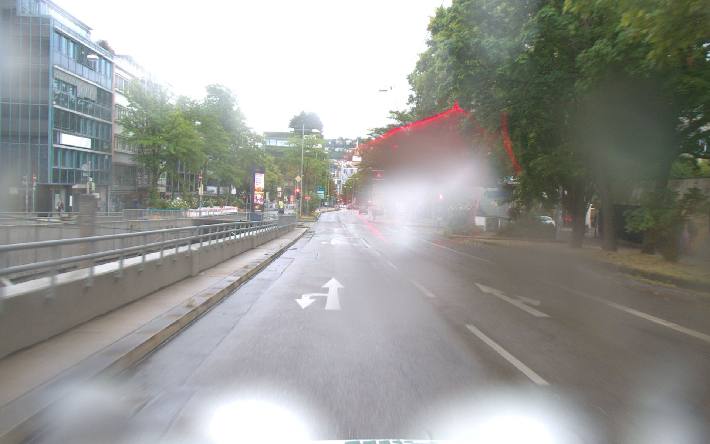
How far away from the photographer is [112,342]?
19.7 feet

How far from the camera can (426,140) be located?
4409 cm

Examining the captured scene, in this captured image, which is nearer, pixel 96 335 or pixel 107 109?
pixel 96 335

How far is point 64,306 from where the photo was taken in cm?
652

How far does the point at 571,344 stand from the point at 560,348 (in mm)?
272

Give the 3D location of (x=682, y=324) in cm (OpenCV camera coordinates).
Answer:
(474, 149, 878)

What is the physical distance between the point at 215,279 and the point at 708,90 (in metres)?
12.1

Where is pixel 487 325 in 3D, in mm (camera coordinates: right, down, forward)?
(1789, 1435, 8405)

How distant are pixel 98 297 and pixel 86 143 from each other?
2125 inches

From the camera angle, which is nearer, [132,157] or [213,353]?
[213,353]

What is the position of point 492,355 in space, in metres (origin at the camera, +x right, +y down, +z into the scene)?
(1.46, 1.46, 6.65)

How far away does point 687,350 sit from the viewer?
7063mm

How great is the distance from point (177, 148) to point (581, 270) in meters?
52.0

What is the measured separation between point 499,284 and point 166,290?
7.32 meters

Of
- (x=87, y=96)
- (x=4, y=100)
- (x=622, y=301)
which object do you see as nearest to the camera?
(x=622, y=301)

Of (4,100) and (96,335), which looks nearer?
(96,335)

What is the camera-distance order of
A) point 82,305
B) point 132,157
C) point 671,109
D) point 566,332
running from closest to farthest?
point 82,305
point 566,332
point 671,109
point 132,157

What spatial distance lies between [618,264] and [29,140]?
47455 millimetres

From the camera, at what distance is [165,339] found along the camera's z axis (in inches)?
272

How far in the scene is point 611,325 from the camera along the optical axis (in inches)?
345

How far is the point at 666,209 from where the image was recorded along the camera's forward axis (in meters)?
16.8

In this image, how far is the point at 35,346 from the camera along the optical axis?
5.80 meters

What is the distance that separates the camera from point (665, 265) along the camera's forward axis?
1520cm
